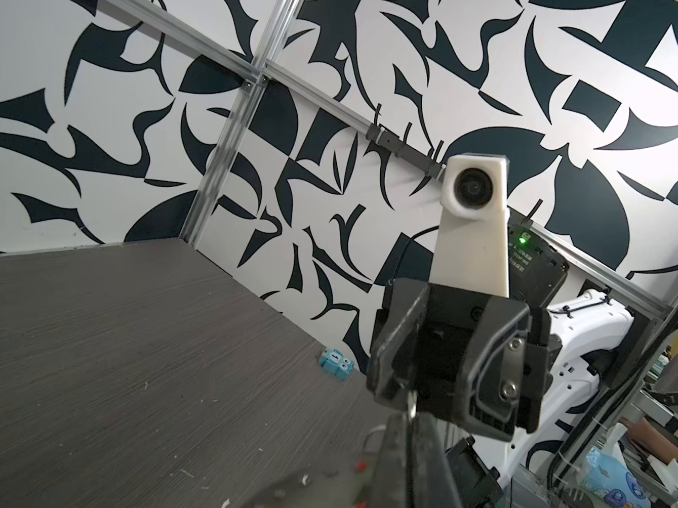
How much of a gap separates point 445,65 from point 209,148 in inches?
22.79

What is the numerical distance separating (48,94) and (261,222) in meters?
0.417

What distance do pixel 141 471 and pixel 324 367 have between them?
1.137ft

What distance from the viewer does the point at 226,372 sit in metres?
0.607

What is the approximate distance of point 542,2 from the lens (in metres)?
0.601

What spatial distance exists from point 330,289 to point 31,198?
1.750 feet

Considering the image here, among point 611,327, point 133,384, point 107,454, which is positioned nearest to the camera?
point 611,327

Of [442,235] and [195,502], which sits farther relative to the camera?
[195,502]

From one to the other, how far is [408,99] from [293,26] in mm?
326

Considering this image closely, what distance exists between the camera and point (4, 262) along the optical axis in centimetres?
62.4

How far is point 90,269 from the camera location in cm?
68.7

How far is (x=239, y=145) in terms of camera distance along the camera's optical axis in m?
0.907

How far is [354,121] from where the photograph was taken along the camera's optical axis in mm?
757

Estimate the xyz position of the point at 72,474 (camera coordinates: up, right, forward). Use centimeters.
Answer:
(-20.6, -25.8, 41.1)

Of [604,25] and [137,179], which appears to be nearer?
[604,25]

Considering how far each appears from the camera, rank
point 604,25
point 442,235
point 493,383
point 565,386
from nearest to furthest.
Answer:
point 493,383, point 442,235, point 565,386, point 604,25

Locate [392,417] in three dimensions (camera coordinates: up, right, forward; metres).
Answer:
(-0.040, 0.015, 0.090)

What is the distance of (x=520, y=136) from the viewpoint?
0.642 meters

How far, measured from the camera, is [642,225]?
568mm

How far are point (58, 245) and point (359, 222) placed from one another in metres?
0.552

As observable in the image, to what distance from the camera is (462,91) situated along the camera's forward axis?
0.680 metres

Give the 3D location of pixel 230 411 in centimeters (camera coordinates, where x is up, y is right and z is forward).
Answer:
(-21.4, -15.0, 54.5)

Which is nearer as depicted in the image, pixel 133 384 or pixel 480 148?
pixel 133 384
